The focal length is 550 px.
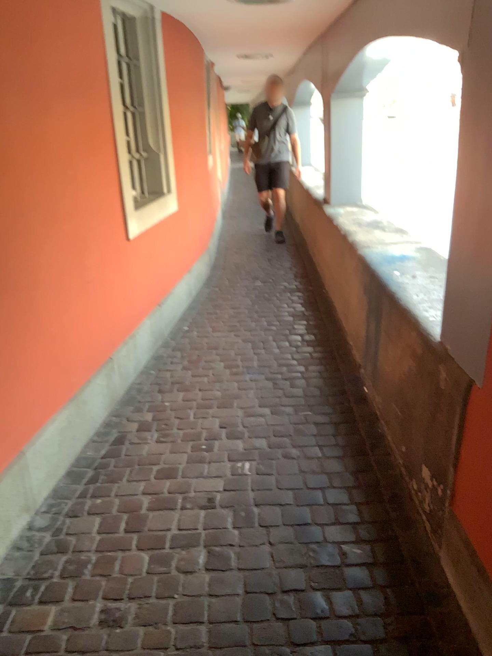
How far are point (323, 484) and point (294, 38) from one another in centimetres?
366

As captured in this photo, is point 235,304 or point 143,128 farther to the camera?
point 235,304

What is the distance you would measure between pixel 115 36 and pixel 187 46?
3.52 ft

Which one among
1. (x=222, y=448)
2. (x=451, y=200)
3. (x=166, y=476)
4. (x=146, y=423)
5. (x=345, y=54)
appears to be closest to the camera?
(x=451, y=200)

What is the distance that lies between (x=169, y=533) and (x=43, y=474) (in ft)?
1.87

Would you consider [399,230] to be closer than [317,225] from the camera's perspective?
Yes

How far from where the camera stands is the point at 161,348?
3451mm

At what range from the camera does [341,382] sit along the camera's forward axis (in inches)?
115

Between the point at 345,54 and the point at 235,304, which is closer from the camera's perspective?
the point at 345,54

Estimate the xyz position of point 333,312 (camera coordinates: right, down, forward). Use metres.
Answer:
(0.61, -0.10, 3.88)

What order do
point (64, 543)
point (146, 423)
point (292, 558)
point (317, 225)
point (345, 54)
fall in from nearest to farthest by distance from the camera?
point (292, 558)
point (64, 543)
point (146, 423)
point (345, 54)
point (317, 225)

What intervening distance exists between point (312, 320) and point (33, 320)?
7.06 feet

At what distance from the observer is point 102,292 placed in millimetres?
2689

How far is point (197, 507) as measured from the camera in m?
2.04

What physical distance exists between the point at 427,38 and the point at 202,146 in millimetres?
3091

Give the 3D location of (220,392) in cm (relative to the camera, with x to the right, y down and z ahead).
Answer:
(-14, 35, 288)

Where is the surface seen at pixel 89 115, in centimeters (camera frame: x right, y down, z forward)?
(-71, -96, 249)

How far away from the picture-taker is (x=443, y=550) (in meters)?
1.67

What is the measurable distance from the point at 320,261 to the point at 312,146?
3.72 feet

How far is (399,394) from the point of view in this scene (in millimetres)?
2145

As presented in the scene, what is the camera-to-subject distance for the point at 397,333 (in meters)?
2.17

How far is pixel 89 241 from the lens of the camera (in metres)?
2.53

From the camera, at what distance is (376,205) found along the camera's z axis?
4.11m
